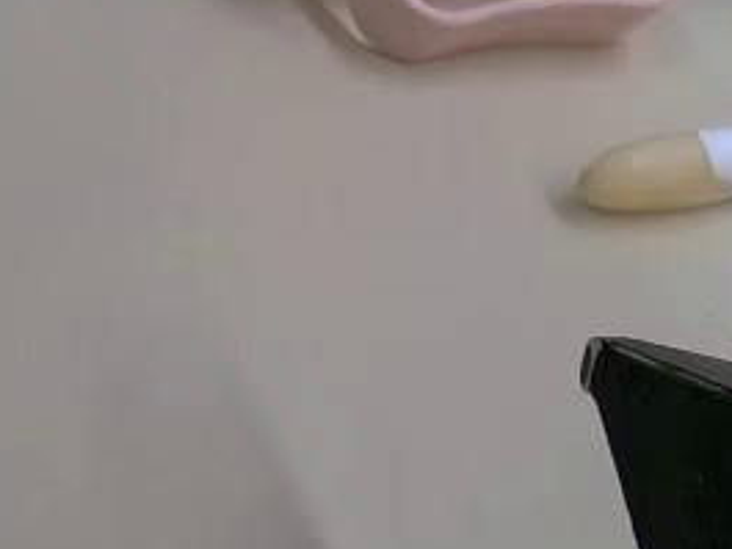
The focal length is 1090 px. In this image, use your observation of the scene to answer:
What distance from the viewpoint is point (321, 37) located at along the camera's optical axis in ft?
0.79

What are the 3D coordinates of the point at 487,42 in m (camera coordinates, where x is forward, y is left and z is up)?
(0.237, -0.024, 0.048)

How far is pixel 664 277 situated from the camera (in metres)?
0.22

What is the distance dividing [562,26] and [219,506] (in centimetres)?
13.7

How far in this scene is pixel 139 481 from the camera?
0.15 metres

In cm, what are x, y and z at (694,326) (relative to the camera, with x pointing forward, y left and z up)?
(20.9, -5.8, -1.0)

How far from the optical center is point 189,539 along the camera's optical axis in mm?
147

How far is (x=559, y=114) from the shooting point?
0.807ft

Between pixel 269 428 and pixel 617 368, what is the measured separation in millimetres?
72

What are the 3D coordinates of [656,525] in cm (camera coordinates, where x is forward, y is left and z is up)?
(9.5, -2.4, -2.1)

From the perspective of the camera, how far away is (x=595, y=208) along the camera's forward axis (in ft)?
0.73

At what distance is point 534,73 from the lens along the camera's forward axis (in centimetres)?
25.5

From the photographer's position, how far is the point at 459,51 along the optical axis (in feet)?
0.81

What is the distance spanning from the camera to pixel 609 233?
0.722ft
